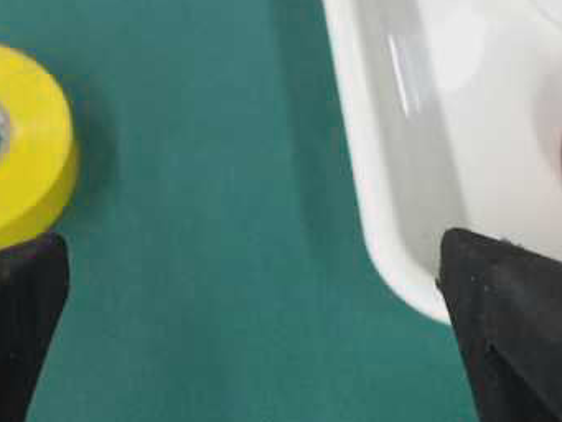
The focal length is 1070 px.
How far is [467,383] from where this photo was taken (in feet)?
1.045

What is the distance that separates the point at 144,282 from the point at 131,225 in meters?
0.021

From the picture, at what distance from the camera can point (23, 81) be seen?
342 millimetres

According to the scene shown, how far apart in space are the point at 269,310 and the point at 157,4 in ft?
0.409

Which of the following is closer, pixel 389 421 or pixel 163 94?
pixel 389 421

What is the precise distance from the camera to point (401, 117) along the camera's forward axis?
361 millimetres

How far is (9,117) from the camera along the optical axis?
1.100ft

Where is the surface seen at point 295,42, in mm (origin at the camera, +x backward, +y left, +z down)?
(-377, -5, -59)

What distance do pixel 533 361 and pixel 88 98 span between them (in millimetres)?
270

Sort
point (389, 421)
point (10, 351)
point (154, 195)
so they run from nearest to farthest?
point (10, 351), point (389, 421), point (154, 195)

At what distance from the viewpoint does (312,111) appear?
363 millimetres

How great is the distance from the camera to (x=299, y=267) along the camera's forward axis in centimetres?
33.5

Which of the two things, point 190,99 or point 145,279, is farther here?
point 190,99

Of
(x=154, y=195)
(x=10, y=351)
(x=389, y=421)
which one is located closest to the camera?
(x=10, y=351)

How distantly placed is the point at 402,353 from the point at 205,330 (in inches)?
2.37

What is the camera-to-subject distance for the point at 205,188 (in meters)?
0.347

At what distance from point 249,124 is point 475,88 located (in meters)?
0.079

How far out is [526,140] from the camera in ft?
1.184

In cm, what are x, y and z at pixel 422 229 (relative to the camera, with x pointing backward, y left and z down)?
(-34.2, -4.5, 0.6)

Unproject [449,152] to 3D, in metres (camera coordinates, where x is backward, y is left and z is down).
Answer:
(-0.357, -0.056, -0.019)

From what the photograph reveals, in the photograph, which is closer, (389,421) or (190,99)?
(389,421)

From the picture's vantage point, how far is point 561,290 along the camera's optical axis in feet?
0.390
